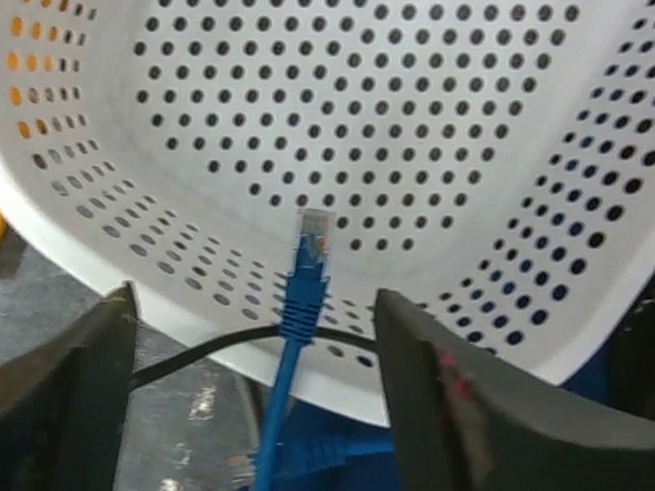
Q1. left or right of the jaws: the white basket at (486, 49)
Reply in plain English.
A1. Right, as far as I can tell.

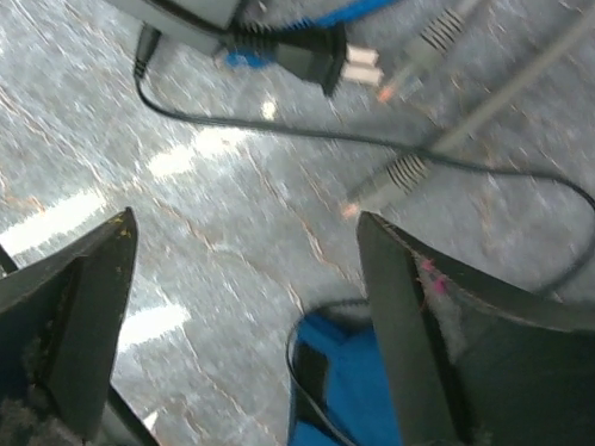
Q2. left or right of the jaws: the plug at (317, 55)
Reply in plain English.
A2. Right, as far as I can tell.

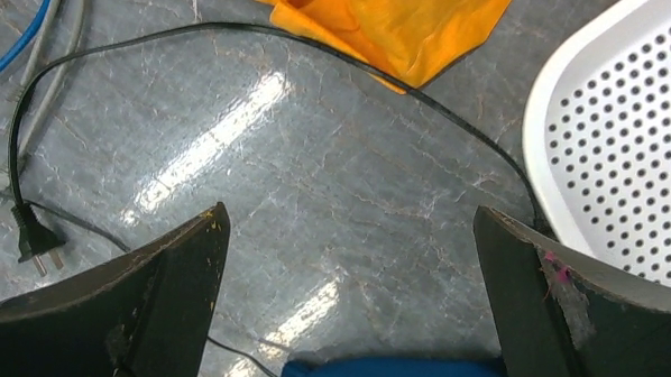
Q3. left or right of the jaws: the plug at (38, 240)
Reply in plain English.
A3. Left, as far as I can tell.

